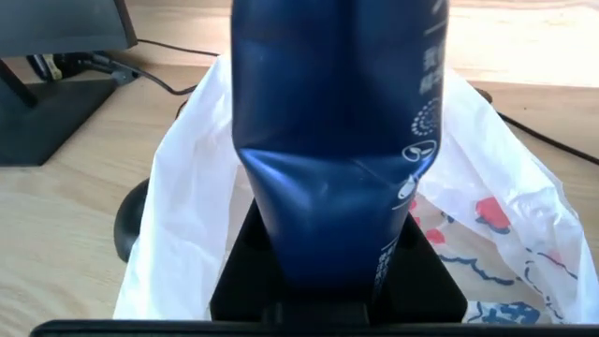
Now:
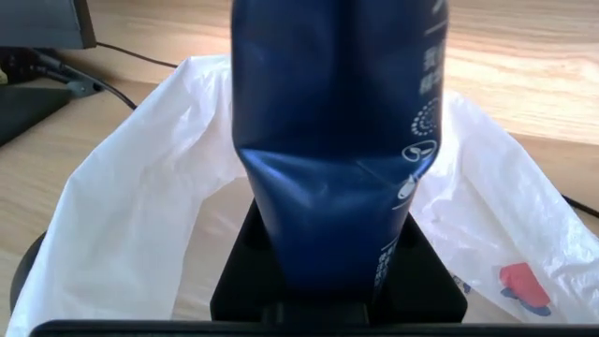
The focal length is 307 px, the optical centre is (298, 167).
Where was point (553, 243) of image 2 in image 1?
[514, 180]
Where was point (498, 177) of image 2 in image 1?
[473, 130]
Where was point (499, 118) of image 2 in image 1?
[501, 70]
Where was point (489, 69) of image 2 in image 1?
[488, 25]
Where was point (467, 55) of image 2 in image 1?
[465, 13]
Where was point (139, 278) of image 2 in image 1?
[203, 222]
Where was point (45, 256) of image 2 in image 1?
[150, 205]
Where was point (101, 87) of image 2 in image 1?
[138, 74]
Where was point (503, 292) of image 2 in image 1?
[478, 221]
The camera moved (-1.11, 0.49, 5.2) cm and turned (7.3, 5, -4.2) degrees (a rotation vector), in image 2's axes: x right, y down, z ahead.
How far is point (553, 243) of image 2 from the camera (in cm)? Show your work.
Same point in image 1: (514, 180)
Lens distortion: small
Corrected for the turn = (514, 180) rotated by (-7.3, -5, 4.2) degrees = (476, 232)
Shift in x = 476 - 553 = -77 px
Pixels from centre = 476 - 298 = 178 px
Depth = (focal length * move right - pixels from centre * move ahead) / shift = (307 * (-1.11) - 178 * 5.2) / (-77) = (-340.77 - 925.6) / (-77) = -1266.37 / (-77) = 16.4 cm
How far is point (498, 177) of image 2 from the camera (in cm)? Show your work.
Same point in image 1: (473, 130)
Lens distortion: small
Corrected for the turn = (473, 130) rotated by (-7.3, -5, 4.2) degrees = (439, 181)
Shift in x = 439 - 498 = -59 px
Pixels from centre = 439 - 298 = 141 px
Depth = (focal length * move right - pixels from centre * move ahead) / shift = (307 * (-1.11) - 141 * 5.2) / (-59) = (-340.77 - 733.2) / (-59) = -1073.97 / (-59) = 18.2 cm
